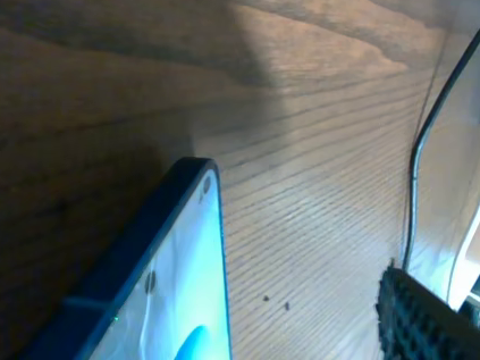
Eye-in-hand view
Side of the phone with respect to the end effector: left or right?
left
